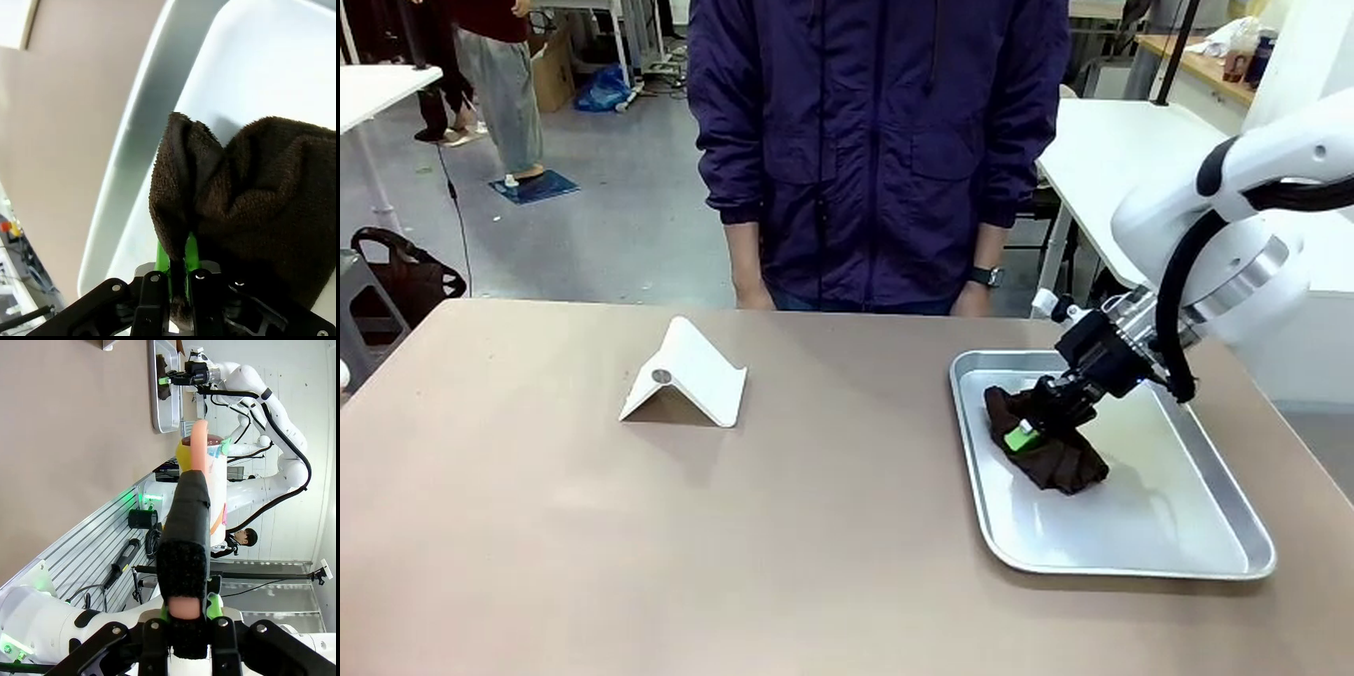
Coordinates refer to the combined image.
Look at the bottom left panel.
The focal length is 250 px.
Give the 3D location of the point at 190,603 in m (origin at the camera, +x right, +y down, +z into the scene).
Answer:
(0.009, 0.038, 0.095)

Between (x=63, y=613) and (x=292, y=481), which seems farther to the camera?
(x=292, y=481)

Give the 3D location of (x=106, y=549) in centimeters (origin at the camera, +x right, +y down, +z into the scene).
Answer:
(-20.5, 13.7, 81.9)

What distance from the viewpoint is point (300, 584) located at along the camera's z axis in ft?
12.215

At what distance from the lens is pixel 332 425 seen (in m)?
3.287

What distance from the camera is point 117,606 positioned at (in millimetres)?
878

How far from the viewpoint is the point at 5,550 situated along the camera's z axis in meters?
0.270

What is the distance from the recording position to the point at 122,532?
94.1 cm

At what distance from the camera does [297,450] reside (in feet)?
2.710

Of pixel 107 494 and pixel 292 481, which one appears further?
pixel 292 481

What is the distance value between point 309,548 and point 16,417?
4.783 metres

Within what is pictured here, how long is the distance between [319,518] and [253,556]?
1.369 m

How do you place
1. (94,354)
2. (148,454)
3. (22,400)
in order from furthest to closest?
1. (148,454)
2. (94,354)
3. (22,400)

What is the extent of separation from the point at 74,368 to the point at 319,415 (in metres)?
4.060

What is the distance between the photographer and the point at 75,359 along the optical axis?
14.87 inches

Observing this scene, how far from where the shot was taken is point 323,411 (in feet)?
10.728

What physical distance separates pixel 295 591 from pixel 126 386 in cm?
402.9

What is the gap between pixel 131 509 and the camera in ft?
3.315

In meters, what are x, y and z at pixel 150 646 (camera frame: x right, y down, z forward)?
(-0.007, 0.053, 0.087)

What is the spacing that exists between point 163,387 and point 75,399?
504mm

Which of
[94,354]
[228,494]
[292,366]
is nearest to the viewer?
[94,354]

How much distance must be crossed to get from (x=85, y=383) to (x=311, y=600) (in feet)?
13.746
